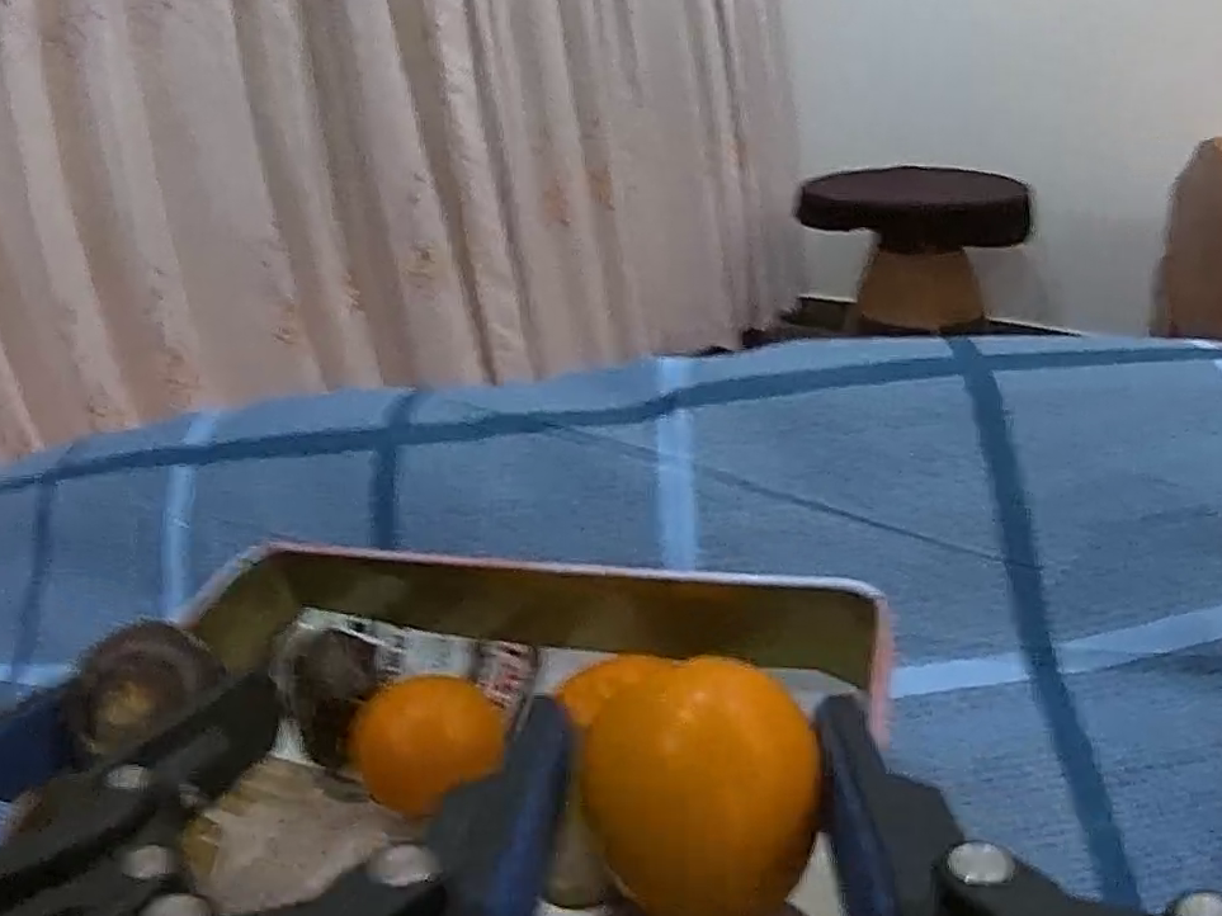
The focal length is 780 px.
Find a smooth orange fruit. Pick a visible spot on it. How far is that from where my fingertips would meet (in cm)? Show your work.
Where the fingertips would meet: pixel (689, 738), depth ~ 12.9 cm
Smooth orange fruit: pixel (703, 756), depth ~ 9.7 cm
Ahead = object depth - fingertip depth = 9.7 - 12.9 = -3.2 cm
Right of the fingertips ~ 0.2 cm
Down from the fingertips ~ -0.7 cm
Distance = sqrt(ahead**2 + right**2 + down**2) = sqrt((-3.2)**2 + 0.2**2 + (-0.7)**2) = 3.3 cm
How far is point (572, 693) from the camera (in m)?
0.177
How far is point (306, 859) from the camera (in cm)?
17.8
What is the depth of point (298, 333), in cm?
114.1
